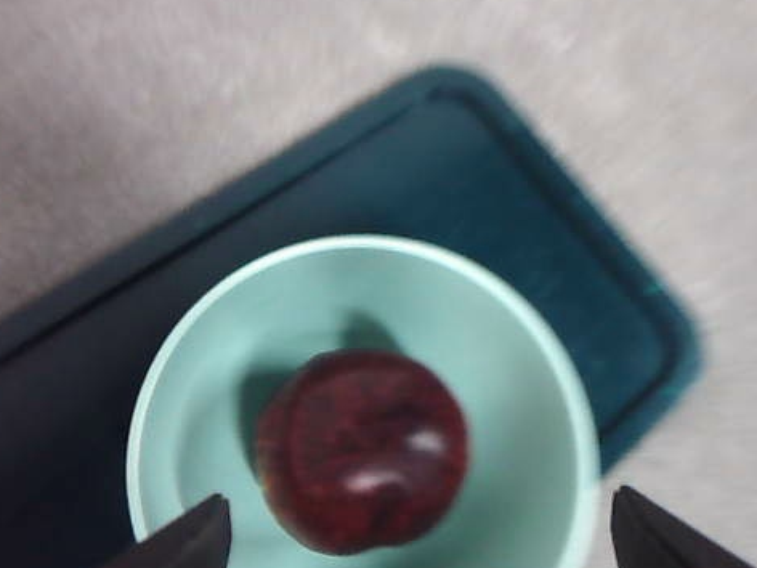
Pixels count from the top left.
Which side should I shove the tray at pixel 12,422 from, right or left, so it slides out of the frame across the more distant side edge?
left
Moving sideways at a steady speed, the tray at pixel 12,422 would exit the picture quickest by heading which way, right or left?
left
